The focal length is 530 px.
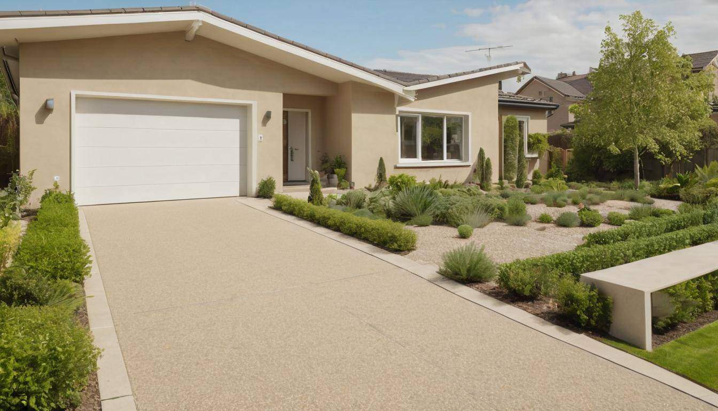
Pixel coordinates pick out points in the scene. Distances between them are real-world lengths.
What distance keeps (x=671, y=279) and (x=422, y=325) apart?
267 cm

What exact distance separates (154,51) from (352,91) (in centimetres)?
554

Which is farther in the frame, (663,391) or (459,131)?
(459,131)

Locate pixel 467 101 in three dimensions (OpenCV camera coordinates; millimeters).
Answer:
(3867, -3696, 19000)

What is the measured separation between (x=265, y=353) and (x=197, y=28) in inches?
404

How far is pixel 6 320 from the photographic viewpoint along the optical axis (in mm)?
3846

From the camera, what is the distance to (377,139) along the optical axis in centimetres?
1664

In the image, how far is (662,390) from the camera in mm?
4160

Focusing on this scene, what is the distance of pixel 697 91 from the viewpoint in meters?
17.7

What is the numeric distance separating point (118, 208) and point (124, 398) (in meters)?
9.52

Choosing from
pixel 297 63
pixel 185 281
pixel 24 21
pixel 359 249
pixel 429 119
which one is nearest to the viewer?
pixel 185 281

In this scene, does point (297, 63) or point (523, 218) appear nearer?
point (523, 218)

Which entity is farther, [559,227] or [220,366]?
[559,227]

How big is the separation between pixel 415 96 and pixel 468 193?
182 inches

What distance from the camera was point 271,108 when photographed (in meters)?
14.7

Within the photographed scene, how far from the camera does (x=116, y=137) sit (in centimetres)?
1281

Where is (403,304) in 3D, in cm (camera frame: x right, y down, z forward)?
(49, 109, 588)

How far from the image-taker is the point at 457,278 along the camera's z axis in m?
6.80

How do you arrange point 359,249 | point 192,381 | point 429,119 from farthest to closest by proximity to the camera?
point 429,119 → point 359,249 → point 192,381

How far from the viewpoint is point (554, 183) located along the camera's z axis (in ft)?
57.4

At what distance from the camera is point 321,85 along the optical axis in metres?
16.0

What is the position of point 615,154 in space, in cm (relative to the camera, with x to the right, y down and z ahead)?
(983, -195, 2045)

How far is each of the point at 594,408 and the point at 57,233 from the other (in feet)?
21.1
